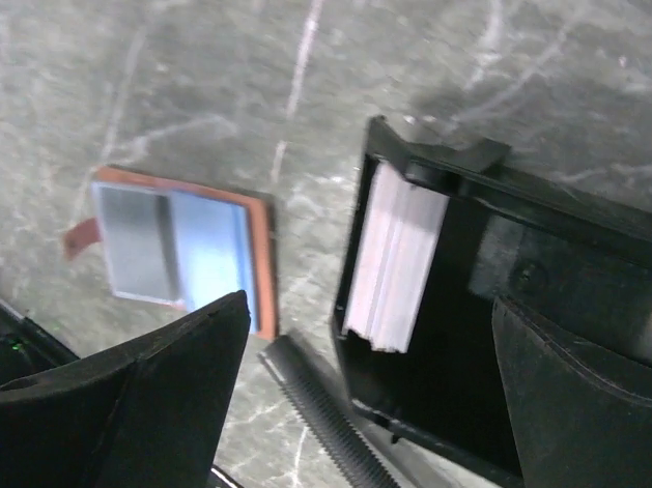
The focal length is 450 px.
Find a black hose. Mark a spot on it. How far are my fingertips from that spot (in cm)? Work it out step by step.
Where the fingertips would meet: at (368, 303), depth ~ 14.9 cm
Black hose: at (284, 360), depth ~ 30.4 cm
Forward = object depth - fingertip depth = 30.4 - 14.9 = 15.5 cm
Right of the fingertips ~ -6.2 cm
Down from the fingertips ~ 5.8 cm
Distance = sqrt(forward**2 + right**2 + down**2) = sqrt(15.5**2 + (-6.2)**2 + 5.8**2) = 17.7 cm
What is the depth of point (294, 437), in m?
0.352
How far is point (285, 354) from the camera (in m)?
0.306
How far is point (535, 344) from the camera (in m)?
0.104
